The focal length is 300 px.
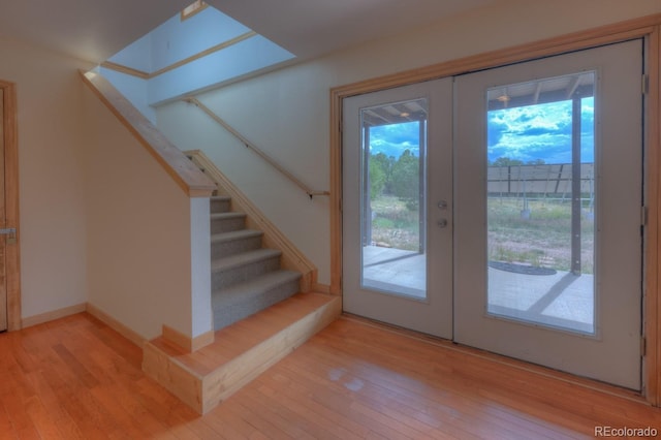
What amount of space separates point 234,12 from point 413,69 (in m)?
1.29

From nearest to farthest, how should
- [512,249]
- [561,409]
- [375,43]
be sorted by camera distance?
[561,409] → [512,249] → [375,43]

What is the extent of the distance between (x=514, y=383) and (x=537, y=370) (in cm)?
23

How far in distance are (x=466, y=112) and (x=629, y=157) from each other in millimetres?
910

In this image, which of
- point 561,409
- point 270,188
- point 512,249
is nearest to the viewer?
point 561,409

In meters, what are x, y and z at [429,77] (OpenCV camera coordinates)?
(0.71, -1.03, 2.20)

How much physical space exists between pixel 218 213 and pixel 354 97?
1.85m

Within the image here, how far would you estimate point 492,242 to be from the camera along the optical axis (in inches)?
81.0

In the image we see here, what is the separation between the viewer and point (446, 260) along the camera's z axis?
7.24 feet

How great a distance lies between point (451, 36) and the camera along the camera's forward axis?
82.8 inches

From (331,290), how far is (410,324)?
742mm

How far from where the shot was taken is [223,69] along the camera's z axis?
3238mm

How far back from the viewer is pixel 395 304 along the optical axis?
245 cm

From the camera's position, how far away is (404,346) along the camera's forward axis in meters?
2.21

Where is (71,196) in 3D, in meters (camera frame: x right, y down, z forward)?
(-2.29, -0.21, 2.70)

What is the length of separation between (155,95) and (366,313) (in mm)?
3876

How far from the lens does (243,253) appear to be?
285cm

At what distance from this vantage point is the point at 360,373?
74.7 inches

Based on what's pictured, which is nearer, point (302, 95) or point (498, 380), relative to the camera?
point (498, 380)

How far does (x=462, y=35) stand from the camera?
207 centimetres

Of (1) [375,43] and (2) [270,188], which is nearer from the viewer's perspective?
(1) [375,43]

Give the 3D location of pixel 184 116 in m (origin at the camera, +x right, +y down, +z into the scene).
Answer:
(-1.86, -1.32, 3.87)

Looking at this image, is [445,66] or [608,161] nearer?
[608,161]
